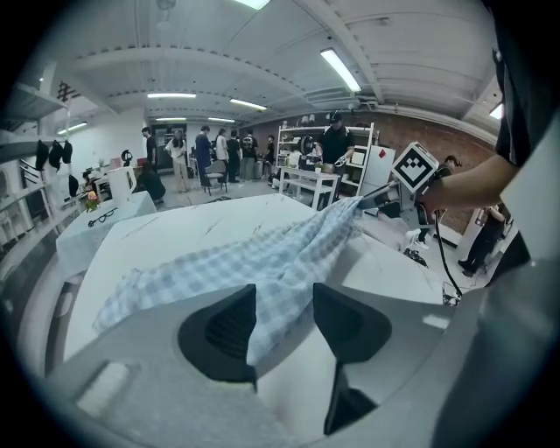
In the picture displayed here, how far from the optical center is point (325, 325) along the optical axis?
0.246 ft

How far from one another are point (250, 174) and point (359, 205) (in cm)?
463.0

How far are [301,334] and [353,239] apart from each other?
0.277 meters

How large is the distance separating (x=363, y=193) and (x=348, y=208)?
3.045m

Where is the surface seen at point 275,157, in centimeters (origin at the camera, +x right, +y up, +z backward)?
(-28.0, 230.1, -465.8)

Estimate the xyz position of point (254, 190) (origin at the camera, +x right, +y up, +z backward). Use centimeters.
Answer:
(-77.5, 79.6, -349.8)

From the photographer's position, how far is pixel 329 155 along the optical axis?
1.769 meters

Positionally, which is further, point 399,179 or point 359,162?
point 359,162

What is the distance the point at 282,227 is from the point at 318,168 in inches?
63.65

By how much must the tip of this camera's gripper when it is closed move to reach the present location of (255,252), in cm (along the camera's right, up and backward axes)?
(-5.8, -0.6, -12.2)

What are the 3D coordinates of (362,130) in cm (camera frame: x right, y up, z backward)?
(177.3, 197.1, -233.8)

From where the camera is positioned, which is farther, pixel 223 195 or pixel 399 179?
pixel 223 195

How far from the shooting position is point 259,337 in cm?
11.1

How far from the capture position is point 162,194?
213.0cm

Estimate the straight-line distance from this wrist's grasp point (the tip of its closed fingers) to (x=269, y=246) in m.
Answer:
0.149

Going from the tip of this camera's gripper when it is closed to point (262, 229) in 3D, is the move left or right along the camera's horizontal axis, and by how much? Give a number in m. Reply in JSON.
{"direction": "left", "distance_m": 0.060}

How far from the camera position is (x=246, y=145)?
3.897 meters

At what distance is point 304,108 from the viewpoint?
3471 millimetres

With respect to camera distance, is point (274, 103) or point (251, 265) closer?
point (251, 265)

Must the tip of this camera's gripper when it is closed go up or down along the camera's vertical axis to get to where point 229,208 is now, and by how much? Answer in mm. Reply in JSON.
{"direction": "up", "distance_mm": 91}

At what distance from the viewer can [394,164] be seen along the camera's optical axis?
19.0 cm

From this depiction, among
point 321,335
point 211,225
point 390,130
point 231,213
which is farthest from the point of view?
point 390,130

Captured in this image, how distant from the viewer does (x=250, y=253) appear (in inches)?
8.93

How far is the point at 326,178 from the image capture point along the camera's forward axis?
1.674 m

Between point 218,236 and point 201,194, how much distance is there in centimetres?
316.9

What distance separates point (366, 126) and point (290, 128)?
225.6 cm

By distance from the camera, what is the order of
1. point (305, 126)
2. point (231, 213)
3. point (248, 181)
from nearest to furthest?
1. point (231, 213)
2. point (305, 126)
3. point (248, 181)
